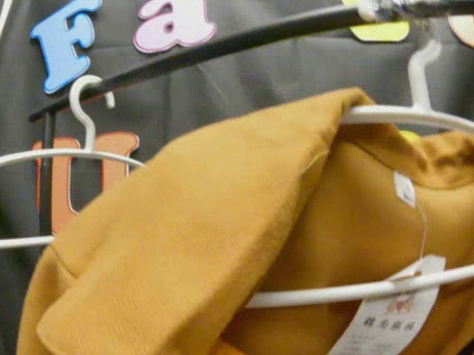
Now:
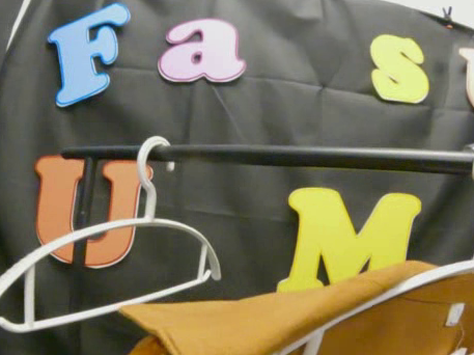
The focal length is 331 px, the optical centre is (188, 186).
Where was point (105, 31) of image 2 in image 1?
[80, 18]
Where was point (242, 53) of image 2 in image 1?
[211, 16]
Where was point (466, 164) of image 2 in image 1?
[359, 9]
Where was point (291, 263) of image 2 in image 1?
hidden
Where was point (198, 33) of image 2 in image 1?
[168, 6]
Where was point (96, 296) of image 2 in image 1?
hidden
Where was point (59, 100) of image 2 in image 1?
[47, 87]
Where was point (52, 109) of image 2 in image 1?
[41, 97]
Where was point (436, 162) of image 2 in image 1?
[325, 17]
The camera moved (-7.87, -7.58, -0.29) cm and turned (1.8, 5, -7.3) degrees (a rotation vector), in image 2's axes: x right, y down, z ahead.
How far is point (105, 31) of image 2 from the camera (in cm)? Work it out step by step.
In image 1: (80, 18)
Lens distortion: too large to triangulate
Estimated depth ~ 76.6 cm
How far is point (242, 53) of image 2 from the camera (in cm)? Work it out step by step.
In image 1: (211, 16)
Lens distortion: too large to triangulate
Estimated depth ~ 73.7 cm
